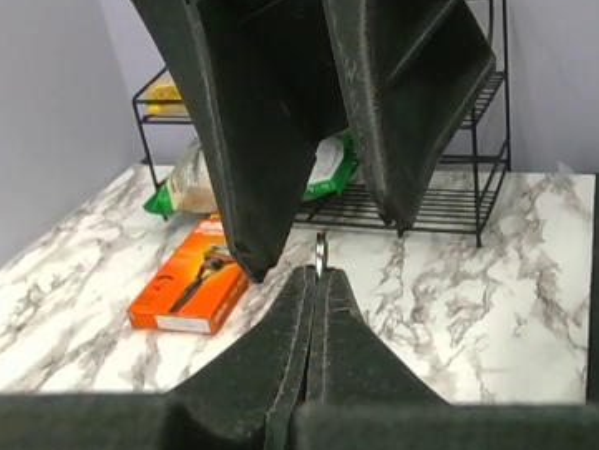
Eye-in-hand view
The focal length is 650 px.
Say the depth of the point at (x=186, y=221).
A. 88.2 centimeters B. 179.1 centimeters C. 363.7 centimeters D. 738.6 centimeters
A

At what distance from the camera does the point at (x=125, y=85) appear?
A. 204.0 centimeters B. 106.7 centimeters
B

If you measured from the camera, would the point at (x=253, y=274) or the point at (x=573, y=52) be closer?
A. the point at (x=253, y=274) B. the point at (x=573, y=52)
A

how far away is the point at (x=155, y=220) from the camera in this shot
A. 282.7 centimeters B. 90.0 centimeters C. 159.5 centimeters
B

